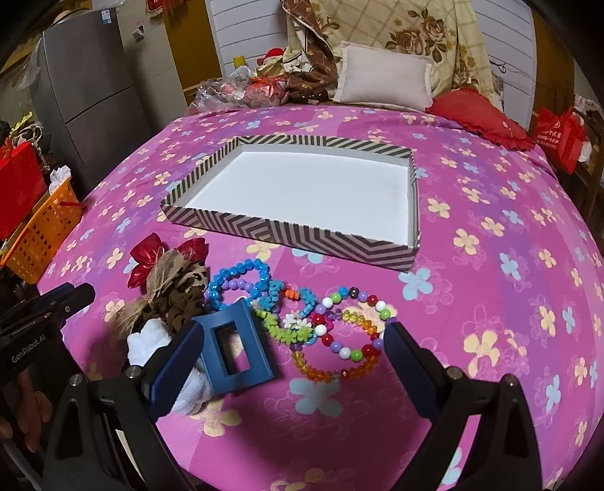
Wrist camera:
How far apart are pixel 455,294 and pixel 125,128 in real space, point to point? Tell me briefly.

Somewhere around 64.8 in.

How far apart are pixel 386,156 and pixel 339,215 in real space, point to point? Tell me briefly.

Somewhere around 6.4 in.

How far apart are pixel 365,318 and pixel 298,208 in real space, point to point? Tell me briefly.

Somewhere around 6.5 in.

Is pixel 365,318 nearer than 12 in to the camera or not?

Yes

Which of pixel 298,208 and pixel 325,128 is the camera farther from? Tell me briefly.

Farther: pixel 325,128

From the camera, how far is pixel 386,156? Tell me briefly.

Roughly 13.1 in.

